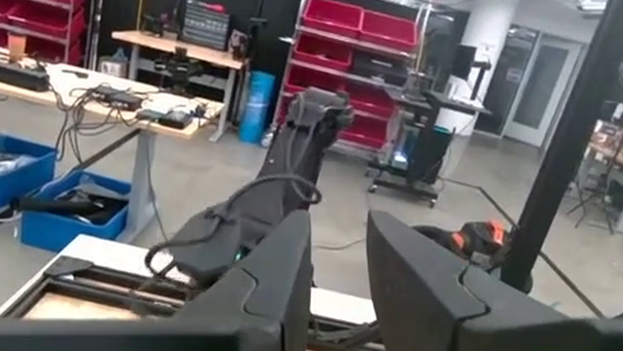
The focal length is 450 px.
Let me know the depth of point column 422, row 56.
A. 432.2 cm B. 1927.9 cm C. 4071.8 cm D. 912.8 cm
A

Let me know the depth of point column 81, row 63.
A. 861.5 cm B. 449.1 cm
B

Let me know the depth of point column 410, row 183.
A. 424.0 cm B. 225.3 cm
A

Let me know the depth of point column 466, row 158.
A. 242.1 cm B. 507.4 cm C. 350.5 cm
B

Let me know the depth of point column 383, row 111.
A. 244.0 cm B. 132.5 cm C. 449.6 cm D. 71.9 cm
C

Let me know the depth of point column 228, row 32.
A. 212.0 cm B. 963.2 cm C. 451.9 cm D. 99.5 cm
C

